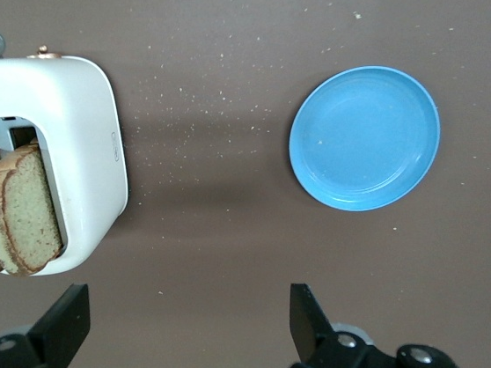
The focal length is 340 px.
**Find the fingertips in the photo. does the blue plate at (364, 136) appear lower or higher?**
The blue plate at (364, 136) is higher in the photo.

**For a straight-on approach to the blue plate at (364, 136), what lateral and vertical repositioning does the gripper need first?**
Roughly 21.8 centimeters right and 7.0 centimeters up.

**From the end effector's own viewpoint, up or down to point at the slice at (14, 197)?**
Direction: up.

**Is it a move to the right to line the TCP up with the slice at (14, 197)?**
Nope

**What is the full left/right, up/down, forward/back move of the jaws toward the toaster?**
Go 13.6 centimeters left, 10.8 centimeters up and 15.0 centimeters forward.

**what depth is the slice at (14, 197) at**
Around 28.1 centimeters.

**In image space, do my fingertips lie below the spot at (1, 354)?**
Nope.

